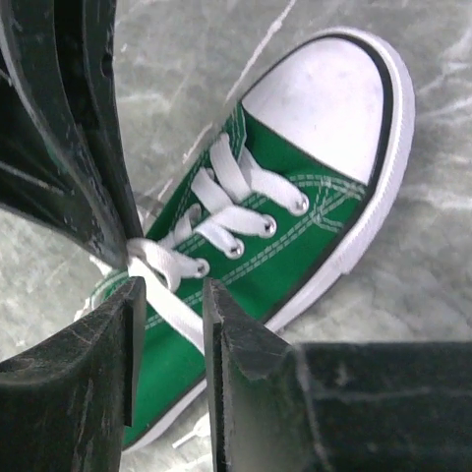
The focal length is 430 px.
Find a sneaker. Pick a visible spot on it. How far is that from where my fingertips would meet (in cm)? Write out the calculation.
Where the fingertips would meet: at (174, 287), depth ~ 14.9 cm
Sneaker: at (270, 218), depth ~ 18.6 cm
Ahead = object depth - fingertip depth = 18.6 - 14.9 = 3.7 cm
Right of the fingertips ~ 4.1 cm
Down from the fingertips ~ -2.5 cm
Total distance = sqrt(ahead**2 + right**2 + down**2) = sqrt(3.7**2 + 4.1**2 + (-2.5)**2) = 6.1 cm
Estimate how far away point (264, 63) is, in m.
0.24
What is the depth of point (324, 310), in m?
0.21
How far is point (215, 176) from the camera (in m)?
0.20
